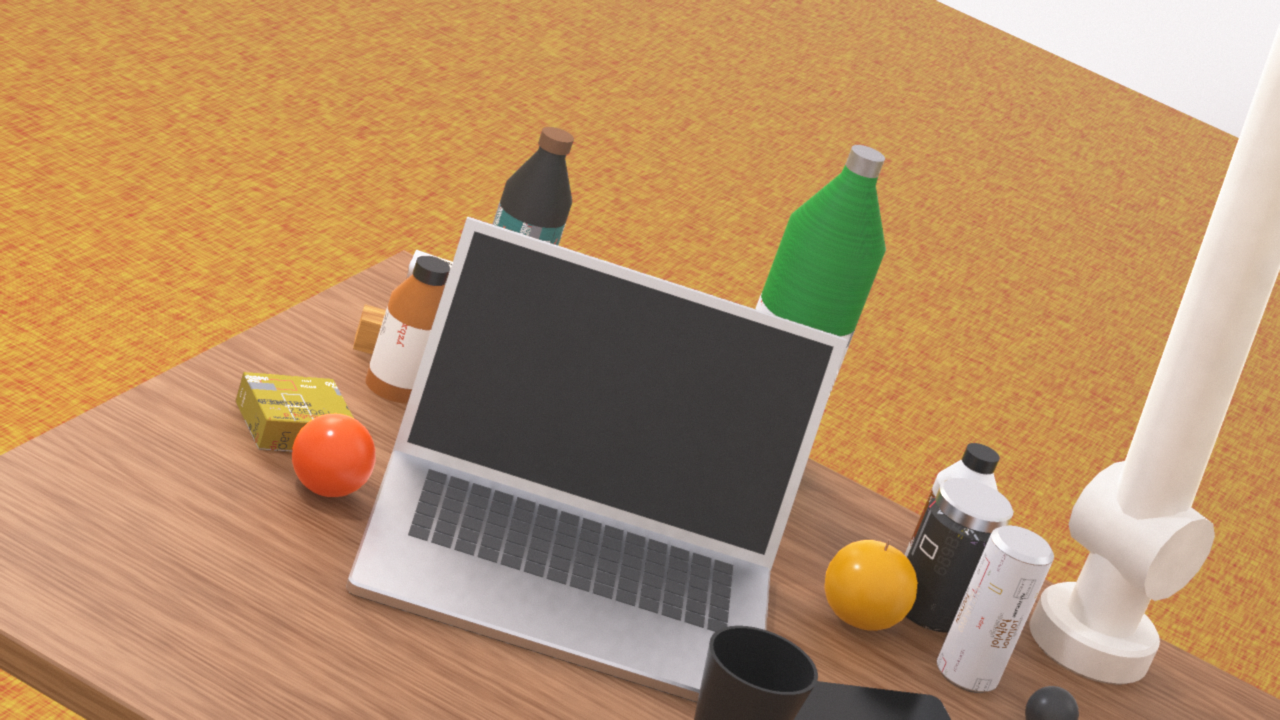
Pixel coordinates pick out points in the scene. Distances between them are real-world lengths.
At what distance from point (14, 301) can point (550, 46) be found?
1.912m

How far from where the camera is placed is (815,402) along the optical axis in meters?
2.270

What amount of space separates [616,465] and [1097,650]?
1.415ft

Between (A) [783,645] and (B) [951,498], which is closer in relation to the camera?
(A) [783,645]

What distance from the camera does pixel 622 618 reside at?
7.024 ft

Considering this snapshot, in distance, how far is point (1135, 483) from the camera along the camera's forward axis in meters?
2.255

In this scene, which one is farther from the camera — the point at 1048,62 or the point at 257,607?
the point at 1048,62

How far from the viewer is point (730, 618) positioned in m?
2.192

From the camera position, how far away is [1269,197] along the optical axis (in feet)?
6.894

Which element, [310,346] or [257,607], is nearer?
[257,607]

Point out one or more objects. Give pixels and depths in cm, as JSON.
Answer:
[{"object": "box", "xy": [285, 406], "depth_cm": 223.3}, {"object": "bottle", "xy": [407, 330], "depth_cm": 233.0}]

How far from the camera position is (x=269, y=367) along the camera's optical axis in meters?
2.345

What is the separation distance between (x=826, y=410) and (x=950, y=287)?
0.741 meters

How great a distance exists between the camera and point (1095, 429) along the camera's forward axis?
491.8 cm

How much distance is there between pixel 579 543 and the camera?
7.283 feet

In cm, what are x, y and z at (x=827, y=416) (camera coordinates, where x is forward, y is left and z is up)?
(462.5, -31.6, -9.5)

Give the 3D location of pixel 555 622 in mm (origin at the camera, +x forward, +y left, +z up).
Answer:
(2106, 65, -201)

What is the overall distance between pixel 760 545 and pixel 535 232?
1.279 ft
